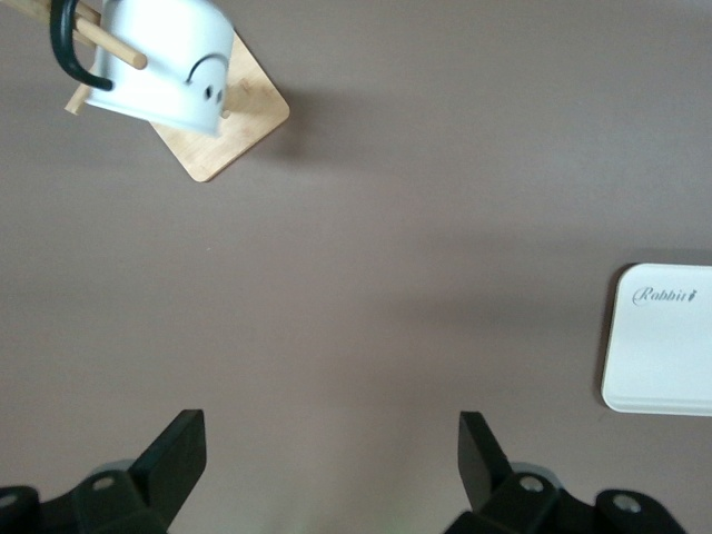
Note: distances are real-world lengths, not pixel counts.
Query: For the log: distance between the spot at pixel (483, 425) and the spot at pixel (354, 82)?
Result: 51.8 cm
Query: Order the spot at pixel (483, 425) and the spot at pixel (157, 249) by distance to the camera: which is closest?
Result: the spot at pixel (483, 425)
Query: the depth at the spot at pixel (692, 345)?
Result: 61.3 cm
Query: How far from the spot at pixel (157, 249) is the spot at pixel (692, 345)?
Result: 77.4 cm
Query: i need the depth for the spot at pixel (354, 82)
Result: 56.1 cm
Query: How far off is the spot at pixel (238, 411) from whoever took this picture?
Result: 64.5 cm
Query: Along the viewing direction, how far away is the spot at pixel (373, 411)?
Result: 64.1 cm
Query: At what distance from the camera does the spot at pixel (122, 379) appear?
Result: 63.9 cm
